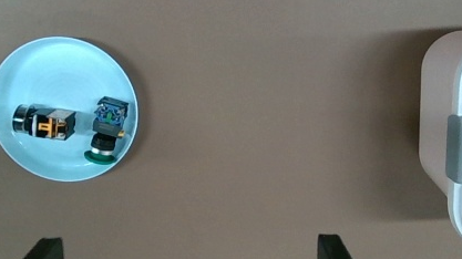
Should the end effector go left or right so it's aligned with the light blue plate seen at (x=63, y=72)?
Left.
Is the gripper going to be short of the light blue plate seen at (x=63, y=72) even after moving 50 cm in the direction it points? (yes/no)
No.
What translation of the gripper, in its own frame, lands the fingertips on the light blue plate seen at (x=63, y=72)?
Left by 18.6 cm, up by 4.2 cm, forward by 37.6 cm.
